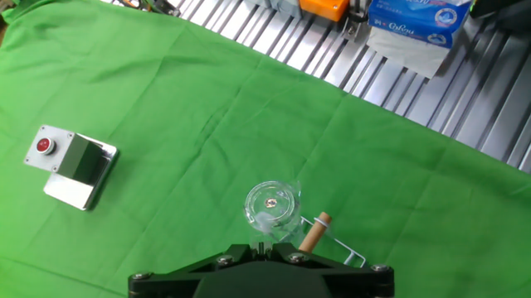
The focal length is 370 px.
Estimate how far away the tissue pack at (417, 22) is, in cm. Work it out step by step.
Physical span ≈ 13.7 cm
Edges: (369, 20), (461, 25)
Span in pixels = √((461 − 369)² + (25 − 20)²) = 92 px
Depth = focal length × physical span ÷ span in pixels = 370 × 13.7 ÷ 92 = 55.1 cm
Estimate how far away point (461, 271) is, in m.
0.530
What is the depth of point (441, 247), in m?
0.545
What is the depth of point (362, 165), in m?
0.606
